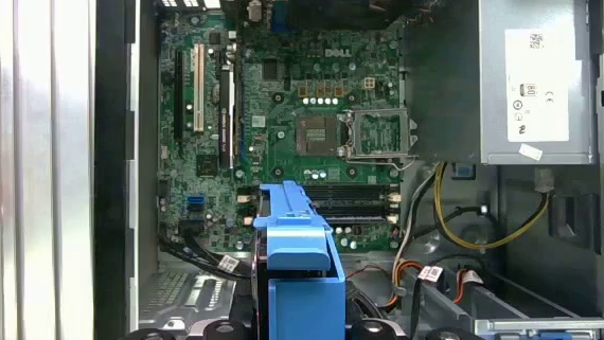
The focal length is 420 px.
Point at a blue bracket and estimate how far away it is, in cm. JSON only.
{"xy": [305, 305], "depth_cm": 11.6}
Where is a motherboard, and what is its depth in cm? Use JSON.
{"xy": [265, 104], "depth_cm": 42.6}
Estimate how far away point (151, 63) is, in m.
0.382
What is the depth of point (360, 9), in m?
0.326
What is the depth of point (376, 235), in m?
0.424
